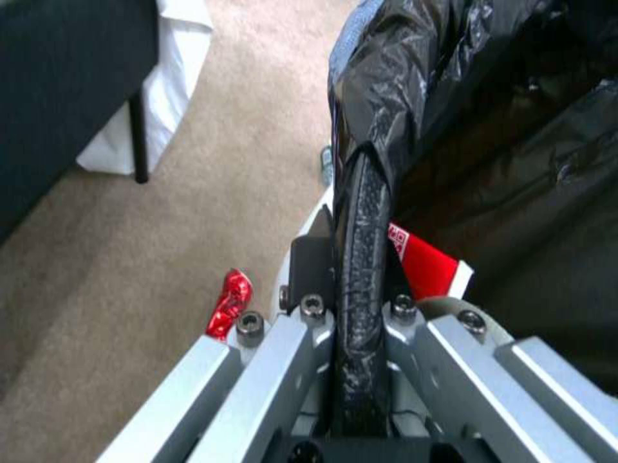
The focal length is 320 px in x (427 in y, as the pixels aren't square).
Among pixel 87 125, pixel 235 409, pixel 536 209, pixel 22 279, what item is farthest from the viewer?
pixel 22 279

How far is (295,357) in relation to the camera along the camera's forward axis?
0.077 metres

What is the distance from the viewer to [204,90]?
83.9cm

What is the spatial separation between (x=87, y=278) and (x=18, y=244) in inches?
4.56

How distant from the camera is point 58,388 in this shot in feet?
1.432

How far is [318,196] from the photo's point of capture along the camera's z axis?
785 mm

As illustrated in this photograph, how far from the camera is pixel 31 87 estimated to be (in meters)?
0.319

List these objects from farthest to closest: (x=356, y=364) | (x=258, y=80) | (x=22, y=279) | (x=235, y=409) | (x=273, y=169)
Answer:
(x=258, y=80) > (x=273, y=169) > (x=22, y=279) > (x=356, y=364) > (x=235, y=409)

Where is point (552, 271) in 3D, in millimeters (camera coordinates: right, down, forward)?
(154, 20, 194)

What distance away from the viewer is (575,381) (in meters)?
0.068

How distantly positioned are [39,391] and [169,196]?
32.0 centimetres

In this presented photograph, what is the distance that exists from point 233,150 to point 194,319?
34.7 centimetres

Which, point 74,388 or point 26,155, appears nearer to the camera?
point 26,155

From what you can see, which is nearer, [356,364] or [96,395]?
[356,364]

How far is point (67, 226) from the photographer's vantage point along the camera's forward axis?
1.815ft

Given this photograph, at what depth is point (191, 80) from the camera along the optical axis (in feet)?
1.782

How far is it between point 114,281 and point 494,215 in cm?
56.1

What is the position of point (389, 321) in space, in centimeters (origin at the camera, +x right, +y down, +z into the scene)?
(2.4, 2.0, 9.1)

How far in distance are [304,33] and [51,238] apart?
967 mm

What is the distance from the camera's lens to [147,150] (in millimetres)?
612

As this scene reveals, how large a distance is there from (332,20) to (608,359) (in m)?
1.365

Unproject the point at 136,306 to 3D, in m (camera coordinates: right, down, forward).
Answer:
(-0.283, 0.097, 0.524)
